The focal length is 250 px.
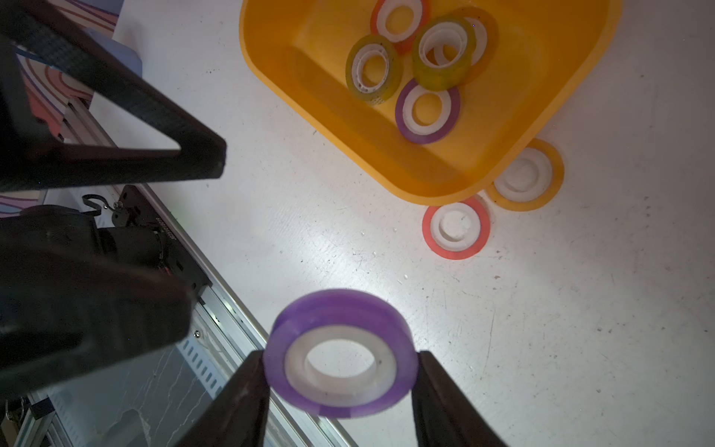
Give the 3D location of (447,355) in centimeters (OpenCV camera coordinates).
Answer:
(9.2, 11.5, 23.3)

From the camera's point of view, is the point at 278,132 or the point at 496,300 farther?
the point at 278,132

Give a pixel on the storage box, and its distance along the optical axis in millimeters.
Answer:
(386, 131), 242 millimeters

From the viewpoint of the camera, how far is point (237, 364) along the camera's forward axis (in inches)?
12.66

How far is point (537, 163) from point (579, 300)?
10.5 centimetres

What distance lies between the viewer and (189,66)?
0.326m

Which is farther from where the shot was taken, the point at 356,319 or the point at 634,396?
the point at 634,396

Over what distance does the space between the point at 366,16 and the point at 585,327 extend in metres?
0.317

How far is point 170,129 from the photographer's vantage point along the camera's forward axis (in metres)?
0.094

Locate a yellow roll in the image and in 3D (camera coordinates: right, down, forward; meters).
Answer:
(526, 174), at (0.144, -0.037, 0.203)

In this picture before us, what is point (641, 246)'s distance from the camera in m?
0.183

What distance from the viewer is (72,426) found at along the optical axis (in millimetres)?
477

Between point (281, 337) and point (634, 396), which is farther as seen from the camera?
point (634, 396)

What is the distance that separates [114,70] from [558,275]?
28.5cm

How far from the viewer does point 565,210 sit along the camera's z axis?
0.648 feet

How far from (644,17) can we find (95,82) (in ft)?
1.050

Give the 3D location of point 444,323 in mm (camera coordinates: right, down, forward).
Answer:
(89, 87, 233)

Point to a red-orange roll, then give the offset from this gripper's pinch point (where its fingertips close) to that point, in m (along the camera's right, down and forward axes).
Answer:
(456, 228), offset (0.095, -0.046, 0.127)

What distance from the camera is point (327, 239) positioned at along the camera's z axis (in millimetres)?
270

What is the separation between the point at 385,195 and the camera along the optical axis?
0.247m
